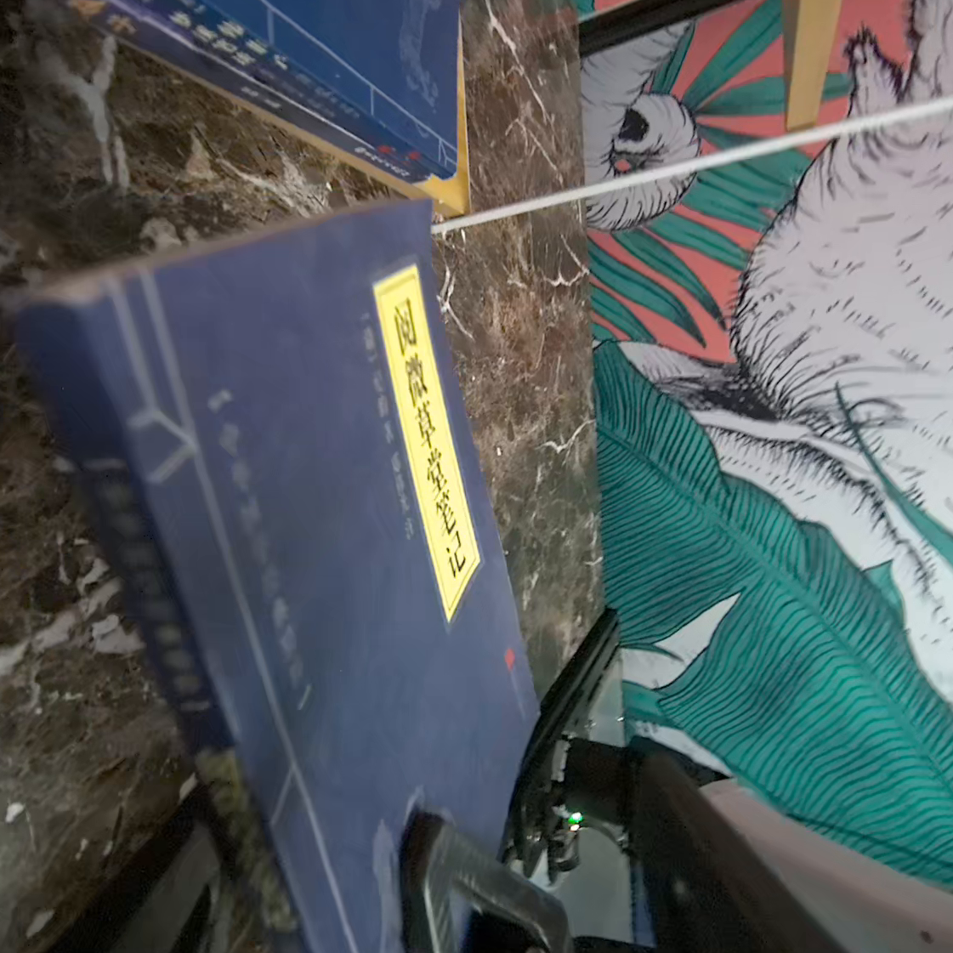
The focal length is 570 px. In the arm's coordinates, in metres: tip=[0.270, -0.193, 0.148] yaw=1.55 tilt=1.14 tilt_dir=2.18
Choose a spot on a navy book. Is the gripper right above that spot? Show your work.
Navy book: pixel (245, 377)
Spot straight below the gripper: (330, 767)
Error right in the picture ≈ -0.025 m
Error up in the picture ≈ 0.061 m
Picture right, in the arm's axes = (cos(yaw), sin(yaw)) = (cos(1.55), sin(1.55)) = (0.021, 1.000)
Picture up, in the arm's axes = (-sin(yaw), cos(yaw)) = (-1.000, 0.021)
Move = error right * picture right + error up * picture up = -0.025 * (0.021, 1.000) + 0.061 * (-1.000, 0.021) = (-0.062, -0.024) m
Target = tip + move = (0.270, -0.193) + (-0.062, -0.024) = (0.208, -0.217) m
Length of the move = sqrt((-0.062)^2 + (-0.024)^2) = 0.066 m
Lined up (within 0.02 m)? 0.066 >= 0.02, so no
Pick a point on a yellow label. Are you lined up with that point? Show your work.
Yellow label: pixel (398, 292)
Spot straight below the gripper: (330, 767)
Error right in the picture ≈ 0.031 m
Error up in the picture ≈ 0.095 m
Picture right, in the arm's axes = (cos(yaw), sin(yaw)) = (cos(1.55), sin(1.55)) = (0.021, 1.000)
Picture up, in the arm's axes = (-sin(yaw), cos(yaw)) = (-1.000, 0.021)
Move = error right * picture right + error up * picture up = 0.031 * (0.021, 1.000) + 0.095 * (-1.000, 0.021) = (-0.094, 0.033) m
Target = tip + move = (0.270, -0.193) + (-0.094, 0.033) = (0.176, -0.160) m
Length of the move = sqrt((-0.094)^2 + 0.033^2) = 0.100 m
Lined up (within 0.02 m)? 0.100 >= 0.02, so no
